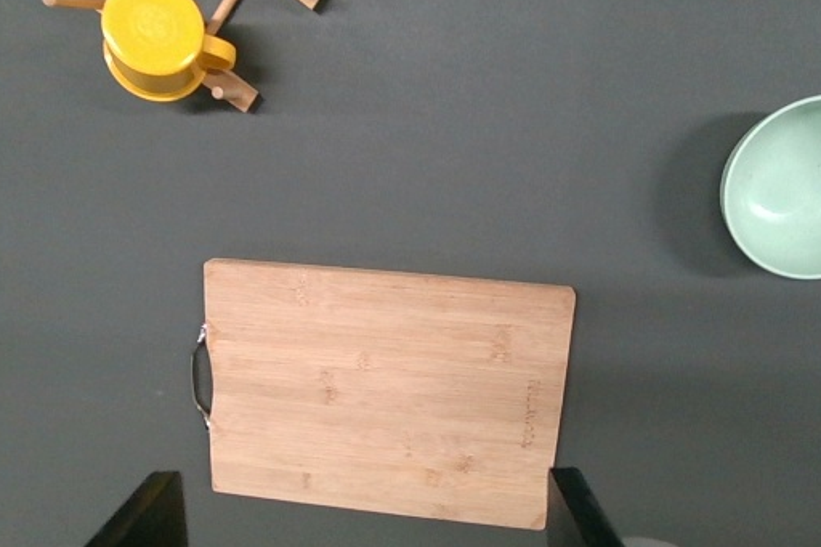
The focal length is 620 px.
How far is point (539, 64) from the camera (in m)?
0.50
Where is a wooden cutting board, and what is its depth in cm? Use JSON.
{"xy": [376, 388], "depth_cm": 57.1}
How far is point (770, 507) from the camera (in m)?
0.57
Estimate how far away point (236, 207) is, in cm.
55.6
